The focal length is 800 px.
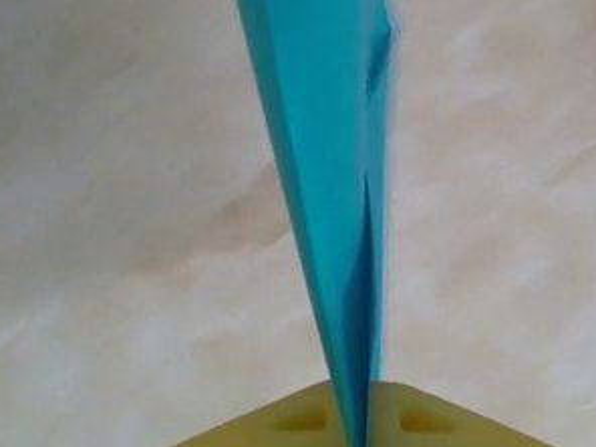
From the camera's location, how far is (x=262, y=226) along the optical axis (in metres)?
0.297

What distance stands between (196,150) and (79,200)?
0.150ft

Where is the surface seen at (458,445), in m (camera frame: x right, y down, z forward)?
(0.015, 0.021, 0.077)

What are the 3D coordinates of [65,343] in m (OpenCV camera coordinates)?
(-0.081, 0.041, 0.292)

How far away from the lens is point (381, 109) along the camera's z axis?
0.298 m

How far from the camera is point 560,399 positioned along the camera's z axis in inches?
11.57

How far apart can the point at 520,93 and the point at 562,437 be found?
130 millimetres

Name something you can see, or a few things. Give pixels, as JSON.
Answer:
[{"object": "blue paper", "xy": [301, 7]}]

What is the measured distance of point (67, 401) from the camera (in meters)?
0.290

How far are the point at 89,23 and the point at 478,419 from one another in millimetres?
258

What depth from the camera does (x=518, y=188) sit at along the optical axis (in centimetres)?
30.0

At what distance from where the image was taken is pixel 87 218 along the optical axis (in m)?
0.295

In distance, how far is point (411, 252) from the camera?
296 mm

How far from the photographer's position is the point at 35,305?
0.293 meters

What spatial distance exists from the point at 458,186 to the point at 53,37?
0.535ft
